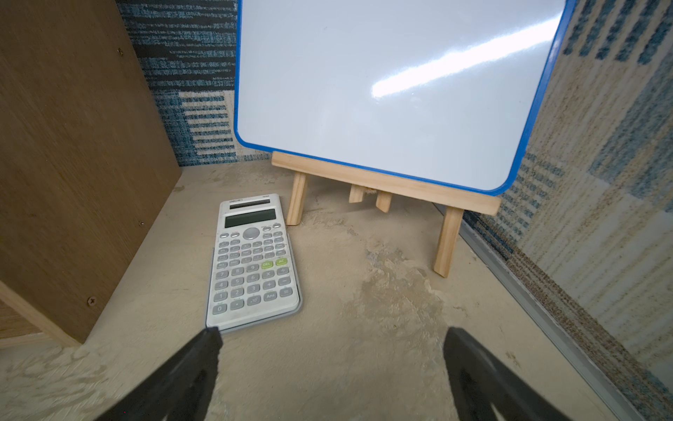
What translation, sideways and vertical only, points the jaws at the whiteboard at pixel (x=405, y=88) (cm)?
6.5 centimetres to the right, 8.4 centimetres up.
How far apart are the jaw tips and the calculator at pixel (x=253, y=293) (cm)?
14.3 centimetres.
How far must I push the gripper forward so the fingertips line up with the whiteboard (cm)?
17.8 centimetres.
